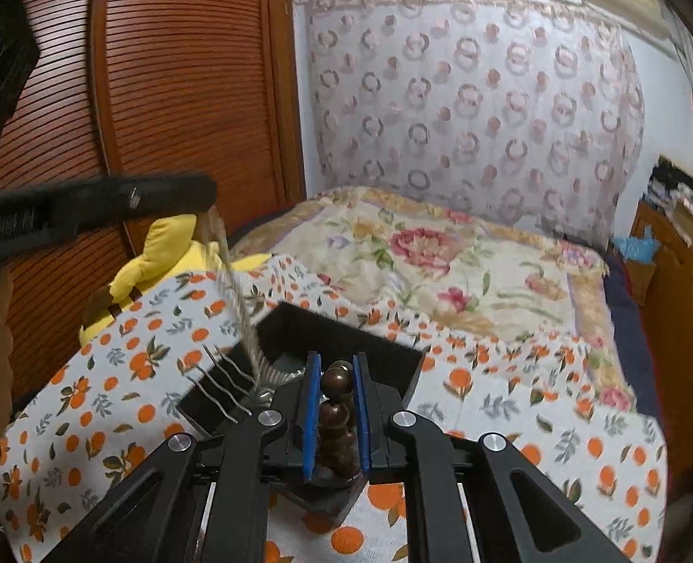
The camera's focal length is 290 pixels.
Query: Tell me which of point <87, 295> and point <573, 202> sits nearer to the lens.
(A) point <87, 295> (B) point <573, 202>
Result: A
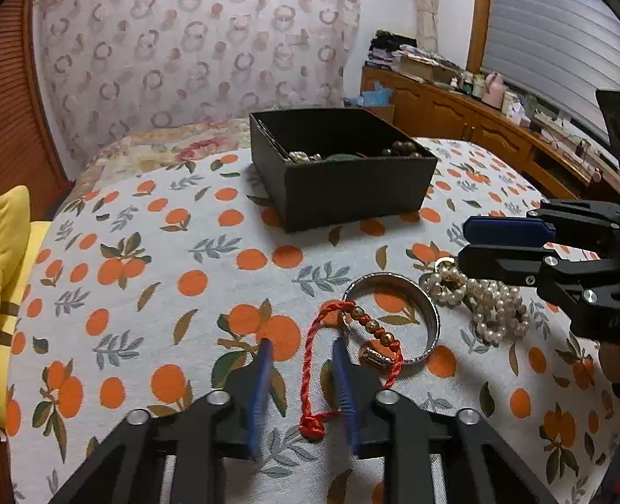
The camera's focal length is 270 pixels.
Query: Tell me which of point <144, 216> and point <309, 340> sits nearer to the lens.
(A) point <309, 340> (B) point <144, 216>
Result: A
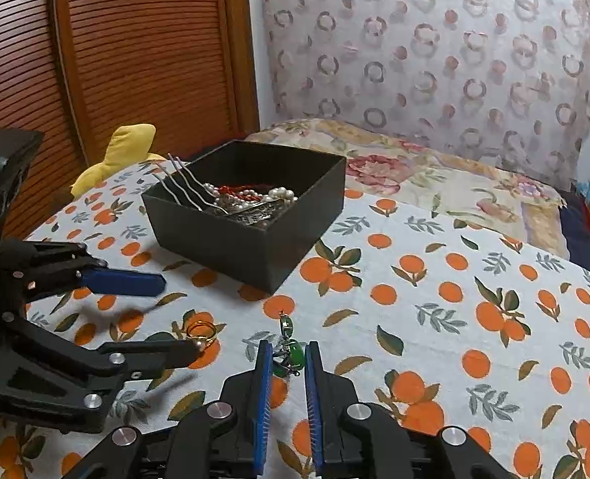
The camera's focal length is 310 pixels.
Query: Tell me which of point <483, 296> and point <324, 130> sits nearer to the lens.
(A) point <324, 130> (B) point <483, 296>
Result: B
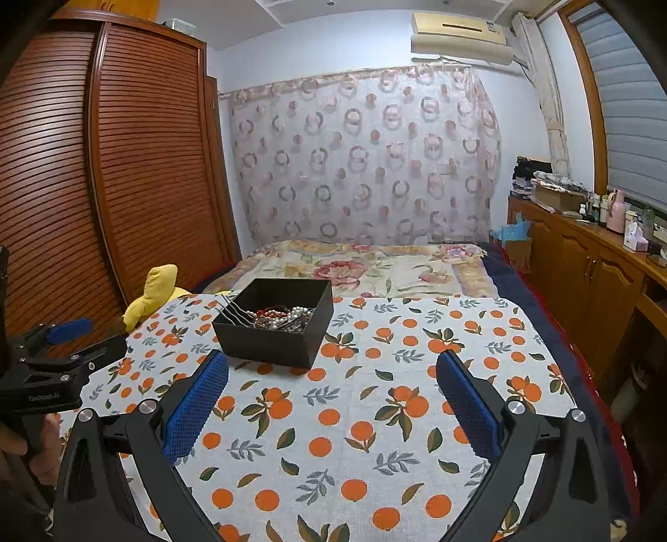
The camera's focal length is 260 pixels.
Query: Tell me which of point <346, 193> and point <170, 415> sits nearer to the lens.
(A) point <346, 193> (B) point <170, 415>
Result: B
